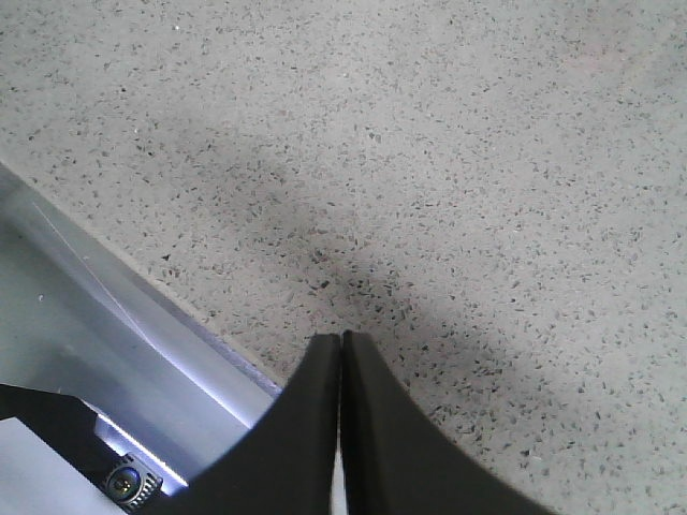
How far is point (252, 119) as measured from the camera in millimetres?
258

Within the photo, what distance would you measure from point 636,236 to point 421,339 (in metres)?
0.12

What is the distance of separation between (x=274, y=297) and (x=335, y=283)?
2.7 centimetres

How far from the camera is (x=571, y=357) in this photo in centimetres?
22.2

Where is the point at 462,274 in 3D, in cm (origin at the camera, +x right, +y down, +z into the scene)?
(5.4, 1.3, 23.4)

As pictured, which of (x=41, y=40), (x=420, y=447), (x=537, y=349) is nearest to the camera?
(x=420, y=447)

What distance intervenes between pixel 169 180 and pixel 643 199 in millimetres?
226

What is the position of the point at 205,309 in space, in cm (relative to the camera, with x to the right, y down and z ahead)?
(-5.5, 2.6, 21.7)

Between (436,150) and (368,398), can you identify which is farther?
(436,150)

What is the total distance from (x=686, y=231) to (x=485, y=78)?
123 mm

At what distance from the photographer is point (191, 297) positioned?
0.22m

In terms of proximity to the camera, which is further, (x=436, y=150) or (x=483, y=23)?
(x=483, y=23)

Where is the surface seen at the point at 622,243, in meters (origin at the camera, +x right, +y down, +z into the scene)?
(0.131, -0.001, 0.247)

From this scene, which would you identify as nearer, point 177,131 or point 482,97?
point 177,131

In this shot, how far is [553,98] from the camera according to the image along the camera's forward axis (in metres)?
0.28

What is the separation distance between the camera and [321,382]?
0.09 meters

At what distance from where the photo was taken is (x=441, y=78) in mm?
280

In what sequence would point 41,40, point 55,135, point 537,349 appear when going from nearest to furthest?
point 537,349
point 55,135
point 41,40

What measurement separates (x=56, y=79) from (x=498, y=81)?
222 millimetres

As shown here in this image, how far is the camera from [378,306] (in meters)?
0.22

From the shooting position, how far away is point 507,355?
220mm

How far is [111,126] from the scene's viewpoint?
0.25 m

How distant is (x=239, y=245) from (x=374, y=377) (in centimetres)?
14.8
